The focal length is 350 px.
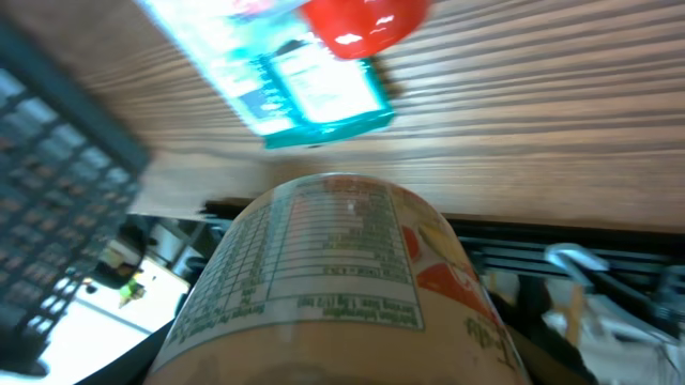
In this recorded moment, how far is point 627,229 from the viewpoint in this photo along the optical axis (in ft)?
0.847

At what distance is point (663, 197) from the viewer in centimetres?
22.4

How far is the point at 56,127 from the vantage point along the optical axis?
37.9 centimetres

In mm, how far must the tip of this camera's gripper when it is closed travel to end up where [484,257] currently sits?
273

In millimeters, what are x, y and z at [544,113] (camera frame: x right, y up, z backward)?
(124, 47, -208)

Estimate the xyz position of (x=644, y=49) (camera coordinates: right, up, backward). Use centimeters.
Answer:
(14.4, 6.7, -16.3)

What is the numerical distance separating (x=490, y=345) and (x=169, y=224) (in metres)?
2.589

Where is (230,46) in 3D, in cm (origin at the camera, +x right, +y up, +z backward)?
(-6.8, 9.1, -21.7)

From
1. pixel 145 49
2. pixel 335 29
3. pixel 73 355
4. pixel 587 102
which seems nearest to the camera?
pixel 335 29

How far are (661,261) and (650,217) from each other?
33 mm

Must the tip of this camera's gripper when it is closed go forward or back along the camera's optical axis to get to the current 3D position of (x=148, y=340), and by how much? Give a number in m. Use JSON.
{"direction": "back", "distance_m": 0.026}

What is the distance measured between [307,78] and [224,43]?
0.057 m

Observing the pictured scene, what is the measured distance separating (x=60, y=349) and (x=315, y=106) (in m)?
2.510

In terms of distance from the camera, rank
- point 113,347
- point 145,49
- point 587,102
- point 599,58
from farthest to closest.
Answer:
1. point 113,347
2. point 145,49
3. point 587,102
4. point 599,58

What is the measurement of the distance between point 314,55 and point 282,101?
5.7 centimetres

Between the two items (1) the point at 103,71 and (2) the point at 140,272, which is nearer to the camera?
(1) the point at 103,71

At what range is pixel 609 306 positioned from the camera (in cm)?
26.9

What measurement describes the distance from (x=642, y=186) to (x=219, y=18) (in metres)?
0.285

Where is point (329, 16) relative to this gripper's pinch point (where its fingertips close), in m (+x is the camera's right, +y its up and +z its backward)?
(-0.004, 0.109, -0.051)

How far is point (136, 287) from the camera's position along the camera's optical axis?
2184 millimetres

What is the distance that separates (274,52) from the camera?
0.754ft

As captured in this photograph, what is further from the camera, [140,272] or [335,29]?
[140,272]

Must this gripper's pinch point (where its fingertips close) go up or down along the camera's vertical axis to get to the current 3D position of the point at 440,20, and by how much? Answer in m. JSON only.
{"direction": "up", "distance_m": 0.128}

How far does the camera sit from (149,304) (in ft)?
7.505

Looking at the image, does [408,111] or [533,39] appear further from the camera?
[408,111]

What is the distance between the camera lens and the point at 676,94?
0.173 m

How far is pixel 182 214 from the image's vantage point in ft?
2.116
